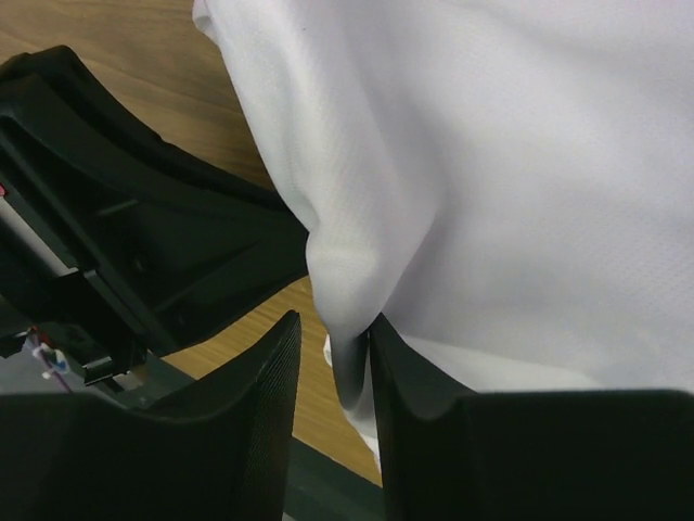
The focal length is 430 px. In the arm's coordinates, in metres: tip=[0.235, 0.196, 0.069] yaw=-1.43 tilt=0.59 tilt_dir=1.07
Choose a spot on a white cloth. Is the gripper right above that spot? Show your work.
White cloth: pixel (488, 164)
Where the gripper would land: (391, 255)
Error right in the image ≈ 0.035 m
Error up in the image ≈ 0.046 m
Image right, in the arm's axes = (cos(yaw), sin(yaw)) = (cos(-1.43), sin(-1.43)) = (0.140, -0.990)
Image up, in the arm's axes = (-sin(yaw), cos(yaw)) = (0.990, 0.140)
Move = error right * image right + error up * image up = 0.035 * (0.140, -0.990) + 0.046 * (0.990, 0.140) = (0.050, -0.028) m
Target = tip + move = (0.235, 0.196) + (0.050, -0.028) = (0.285, 0.168) m
Length of the move = sqrt(0.050^2 + (-0.028)^2) = 0.057 m
Lined up (within 0.02 m)? 0.057 >= 0.02, so no
